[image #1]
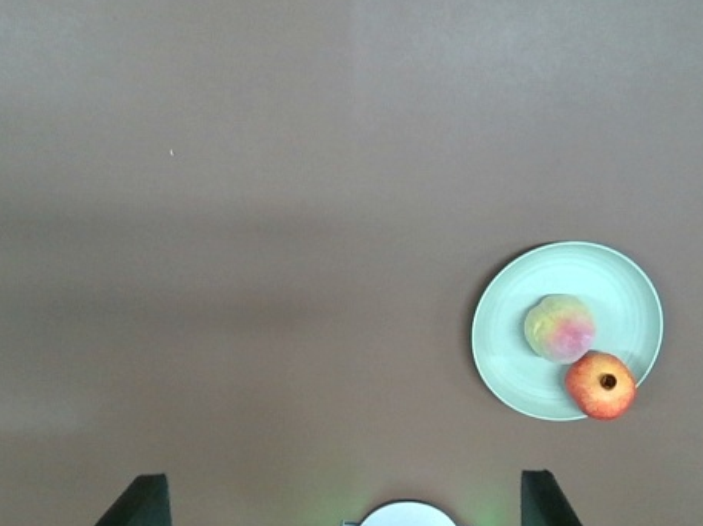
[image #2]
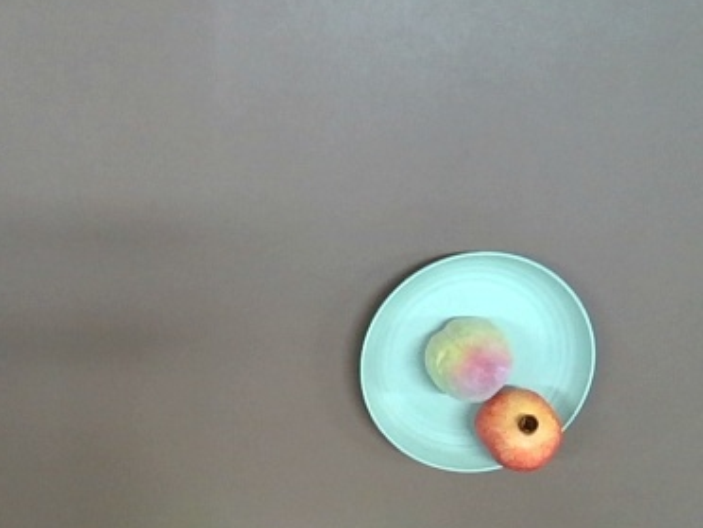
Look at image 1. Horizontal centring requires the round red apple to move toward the left.
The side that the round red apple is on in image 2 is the right.
